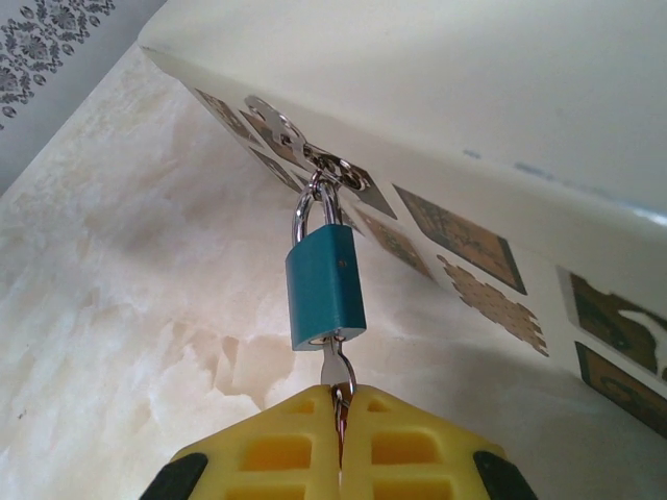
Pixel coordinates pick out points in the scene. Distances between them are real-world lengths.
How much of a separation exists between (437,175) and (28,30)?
2.292ft

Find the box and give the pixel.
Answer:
(470, 94)

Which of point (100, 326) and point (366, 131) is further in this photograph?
point (100, 326)

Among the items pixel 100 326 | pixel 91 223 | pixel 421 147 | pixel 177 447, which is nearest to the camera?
pixel 421 147

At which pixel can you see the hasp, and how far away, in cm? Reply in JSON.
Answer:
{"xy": [303, 146], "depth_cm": 10.1}

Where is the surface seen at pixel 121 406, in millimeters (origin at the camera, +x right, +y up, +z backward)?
(-94, -68, -180)

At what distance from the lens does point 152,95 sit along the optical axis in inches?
15.56

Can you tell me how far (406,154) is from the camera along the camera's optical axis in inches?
2.55

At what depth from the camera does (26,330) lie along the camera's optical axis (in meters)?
0.267

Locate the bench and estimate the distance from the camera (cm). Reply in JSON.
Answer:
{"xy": [115, 313], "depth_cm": 22.2}

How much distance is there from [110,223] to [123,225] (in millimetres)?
19

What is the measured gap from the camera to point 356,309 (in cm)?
8.7

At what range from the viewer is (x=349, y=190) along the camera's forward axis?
0.344 ft

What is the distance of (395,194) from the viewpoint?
83 mm

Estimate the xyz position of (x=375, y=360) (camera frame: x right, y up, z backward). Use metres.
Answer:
(0.013, -0.034, -0.130)

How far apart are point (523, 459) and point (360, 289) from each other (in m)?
0.058

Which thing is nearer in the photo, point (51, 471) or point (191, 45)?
point (191, 45)

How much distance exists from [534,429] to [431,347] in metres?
0.034

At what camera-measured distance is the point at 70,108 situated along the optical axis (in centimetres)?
58.7

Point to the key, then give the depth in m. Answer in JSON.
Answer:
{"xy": [334, 367], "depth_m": 0.091}

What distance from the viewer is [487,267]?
8.1cm
